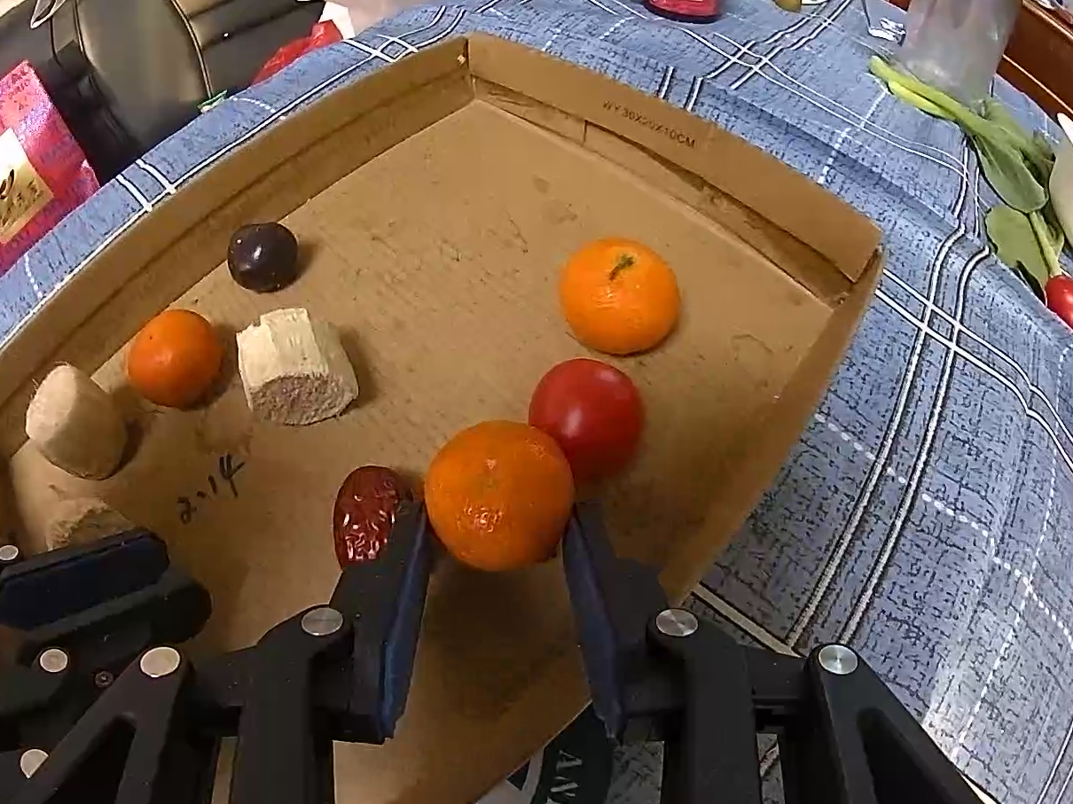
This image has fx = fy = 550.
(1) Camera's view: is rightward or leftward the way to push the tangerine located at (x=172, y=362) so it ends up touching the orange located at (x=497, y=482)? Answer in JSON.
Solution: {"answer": "rightward"}
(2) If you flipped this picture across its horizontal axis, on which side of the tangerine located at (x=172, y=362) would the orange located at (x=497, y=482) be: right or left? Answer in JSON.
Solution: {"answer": "right"}
